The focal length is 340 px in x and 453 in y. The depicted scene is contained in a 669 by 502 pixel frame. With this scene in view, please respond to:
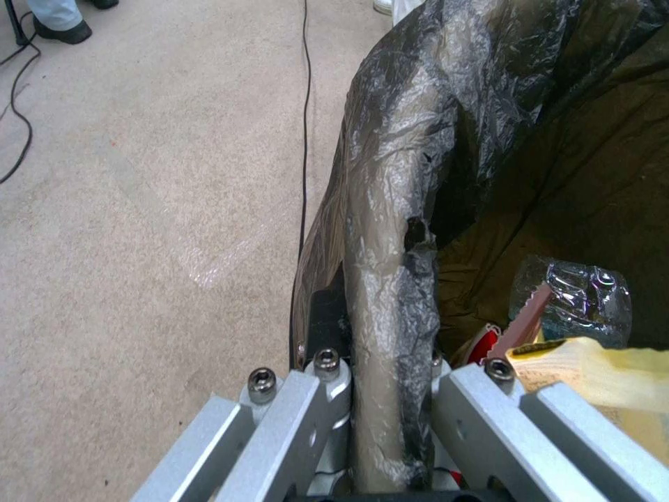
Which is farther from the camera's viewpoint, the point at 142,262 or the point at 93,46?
the point at 93,46

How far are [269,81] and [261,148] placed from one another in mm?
228

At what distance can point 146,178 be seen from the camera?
779 mm

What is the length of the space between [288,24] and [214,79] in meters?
0.316

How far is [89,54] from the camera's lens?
1078 mm

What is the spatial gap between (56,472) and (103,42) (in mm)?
1056

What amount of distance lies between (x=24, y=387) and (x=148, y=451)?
9.44 inches

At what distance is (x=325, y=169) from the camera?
771 millimetres

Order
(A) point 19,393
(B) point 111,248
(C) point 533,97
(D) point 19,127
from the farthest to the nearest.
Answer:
1. (D) point 19,127
2. (B) point 111,248
3. (A) point 19,393
4. (C) point 533,97

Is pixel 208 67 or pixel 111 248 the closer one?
pixel 111 248

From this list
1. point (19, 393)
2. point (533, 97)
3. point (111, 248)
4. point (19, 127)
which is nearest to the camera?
point (533, 97)

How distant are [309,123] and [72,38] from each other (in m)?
0.904

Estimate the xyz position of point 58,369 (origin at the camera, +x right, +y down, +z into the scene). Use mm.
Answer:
(-453, 142, 554)

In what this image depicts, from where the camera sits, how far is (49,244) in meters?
0.689

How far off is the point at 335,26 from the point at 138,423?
100.8 centimetres

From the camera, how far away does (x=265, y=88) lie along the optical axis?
0.946 meters

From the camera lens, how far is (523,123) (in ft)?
0.506

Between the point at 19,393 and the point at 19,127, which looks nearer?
the point at 19,393

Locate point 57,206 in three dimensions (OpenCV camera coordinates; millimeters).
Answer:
(-609, -82, 743)

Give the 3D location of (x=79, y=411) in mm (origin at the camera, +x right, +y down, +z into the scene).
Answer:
(-391, 181, 520)

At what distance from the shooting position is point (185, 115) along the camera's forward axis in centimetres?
89.8

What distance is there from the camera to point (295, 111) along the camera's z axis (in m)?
0.890

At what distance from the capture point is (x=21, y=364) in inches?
22.05
